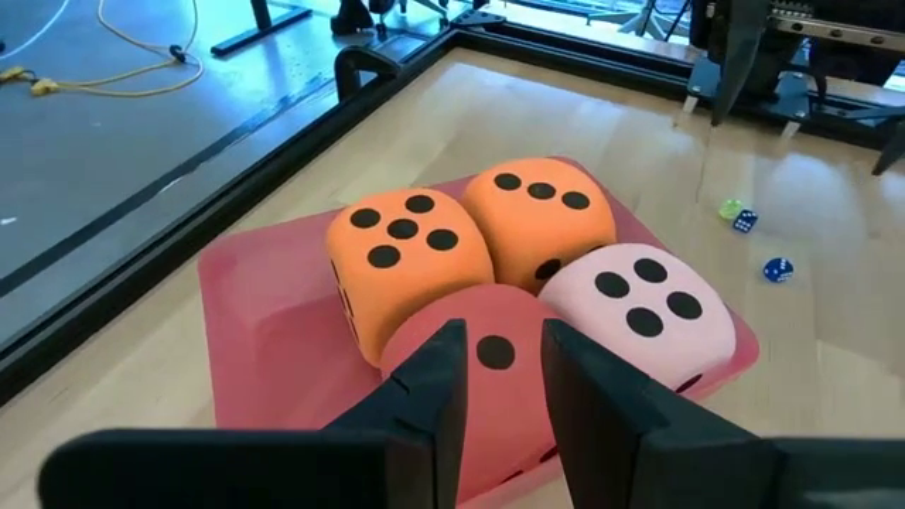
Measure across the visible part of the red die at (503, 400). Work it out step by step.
Physical span ≈ 8.5 cm
Edge pixels: (442, 298), (540, 462)
Span in pixels = √((540 − 442)² + (462 − 298)²) = 191 px
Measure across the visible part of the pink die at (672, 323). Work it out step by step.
Physical span ≈ 8.7 cm
Edge pixels: (577, 260), (729, 361)
Span in pixels = √((729 − 577)² + (361 − 260)²) = 182 px
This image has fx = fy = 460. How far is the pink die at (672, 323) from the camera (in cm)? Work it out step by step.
Depth = focal length × physical span ÷ span in pixels = 460 × 8.7 ÷ 182 = 22.0 cm
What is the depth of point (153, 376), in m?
0.283
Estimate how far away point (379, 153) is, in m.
0.474
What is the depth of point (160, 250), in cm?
33.5
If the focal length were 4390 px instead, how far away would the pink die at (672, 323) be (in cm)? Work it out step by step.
Depth = focal length × physical span ÷ span in pixels = 4390 × 8.7 ÷ 182 = 209.9 cm
